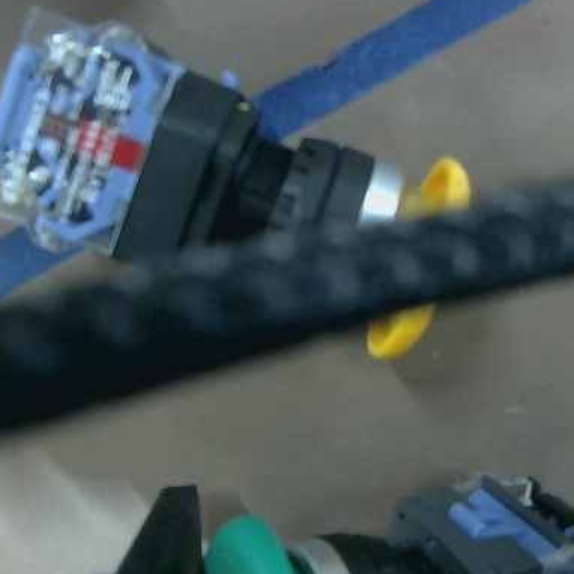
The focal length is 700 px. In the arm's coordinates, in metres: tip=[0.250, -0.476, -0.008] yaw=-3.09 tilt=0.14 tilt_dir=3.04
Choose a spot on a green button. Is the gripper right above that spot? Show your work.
Green button: at (319, 570)
Where the gripper would land: (406, 499)
Gap right in the picture ≈ -0.024 m
Gap up in the picture ≈ 0.008 m (measured parallel to the ground, though from here the point appears below the landing spot)
Picture right, in the arm's axes = (cos(yaw), sin(yaw)) = (cos(-3.09), sin(-3.09)) = (-0.999, -0.052)
Picture up, in the arm's axes = (-sin(yaw), cos(yaw)) = (0.052, -0.999)
Move = gap right × picture right + gap up × picture up = -0.024 × (-0.999, -0.052) + 0.008 × (0.052, -0.999) = (0.024, -0.007) m
Goal = tip + move = (0.250, -0.476) + (0.024, -0.007) = (0.274, -0.483) m
Length of the move = √(0.024² + (-0.007)²) = 0.025 m
Lined up (within 0.02 m)? 0.025 ≥ 0.02, so no
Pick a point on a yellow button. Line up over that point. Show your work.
Yellow button: at (154, 172)
Where the gripper would land: (406, 499)
Gap right in the picture ≈ -0.047 m
Gap up in the picture ≈ 0.077 m
Picture right, in the arm's axes = (cos(yaw), sin(yaw)) = (cos(-3.09), sin(-3.09)) = (-0.999, -0.052)
Picture up, in the arm's axes = (-sin(yaw), cos(yaw)) = (0.052, -0.999)
Move = gap right × picture right + gap up × picture up = -0.047 × (-0.999, -0.052) + 0.077 × (0.052, -0.999) = (0.051, -0.074) m
Goal = tip + move = (0.250, -0.476) + (0.051, -0.074) = (0.301, -0.550) m
Length of the move = √(0.051² + (-0.074)²) = 0.090 m
Lined up before moving (within 0.02 m)? 0.090 ≥ 0.02, so no
